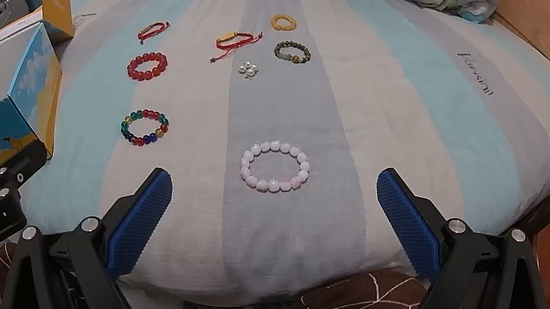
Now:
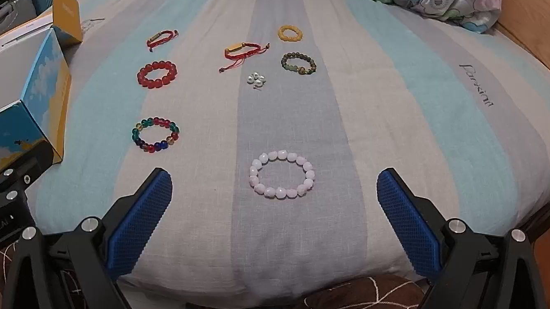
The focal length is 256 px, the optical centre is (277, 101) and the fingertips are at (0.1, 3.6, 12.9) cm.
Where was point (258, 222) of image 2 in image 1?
[251, 215]
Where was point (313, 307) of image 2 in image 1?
[311, 305]
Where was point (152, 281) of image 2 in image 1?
[143, 279]
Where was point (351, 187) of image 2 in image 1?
[348, 178]
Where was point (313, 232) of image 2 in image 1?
[310, 225]
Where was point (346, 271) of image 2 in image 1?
[345, 267]
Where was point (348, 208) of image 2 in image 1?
[346, 200]
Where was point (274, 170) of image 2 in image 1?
[267, 162]
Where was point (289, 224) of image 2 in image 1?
[283, 217]
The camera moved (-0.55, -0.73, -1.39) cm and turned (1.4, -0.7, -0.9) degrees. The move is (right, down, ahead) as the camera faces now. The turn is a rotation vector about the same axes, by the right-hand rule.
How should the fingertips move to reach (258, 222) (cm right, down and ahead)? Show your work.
Same point in image 1: (251, 215)
Lens distortion: small
Corrected for the turn = (251, 215) rotated by (-1.4, 0.7, 0.9) degrees = (252, 222)
Disparity in x = 252 − 258 = -6 px, too small to triangulate
Depth by eye ≈ 24.6 cm
Right of the camera ≈ -2.0 cm
Down from the camera ≈ 12.7 cm
From the fingertips = (right, down, depth) − fingertips = (-2.0, 12.7, 24.6) − (0.1, 3.6, 12.9) = (-2.1, 9.1, 11.7) cm
Between the fingers? no
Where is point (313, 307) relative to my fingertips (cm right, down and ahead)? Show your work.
Same point in image 1: (311, 305)
Lens distortion: too large to triangulate
Depth by eye ≈ 21.2 cm
Right of the camera ≈ 3.9 cm
Down from the camera ≈ 22.8 cm
From the fingertips = (right, down, depth) − fingertips = (3.9, 22.8, 21.2) − (0.1, 3.6, 12.9) = (3.8, 19.2, 8.3) cm
Between the fingers? no
